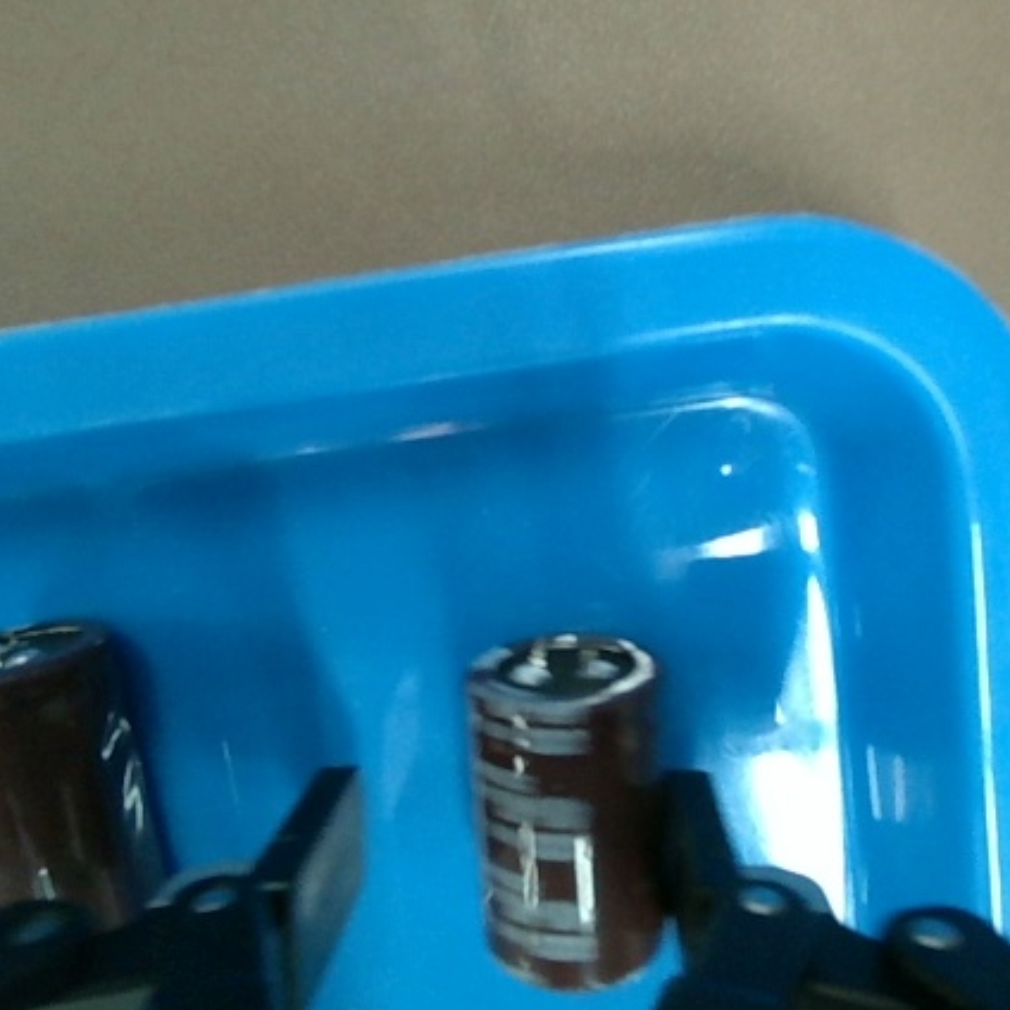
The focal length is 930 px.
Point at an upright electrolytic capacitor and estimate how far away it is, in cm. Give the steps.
Position in the image: (563, 808)
Edge pixels: (562, 634), (569, 991)
Apparent size = sqrt((569 - 562)**2 + (991 - 634)**2) = 357 px
Physical size ~ 5.3 cm
Depth = focal length * physical size / apparent size = 930 * 5.3 / 357 = 13.8 cm
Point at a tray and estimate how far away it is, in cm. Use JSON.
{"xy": [920, 368], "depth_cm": 11.5}
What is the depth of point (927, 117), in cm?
14.1
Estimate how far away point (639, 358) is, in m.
0.121
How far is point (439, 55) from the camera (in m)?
0.140
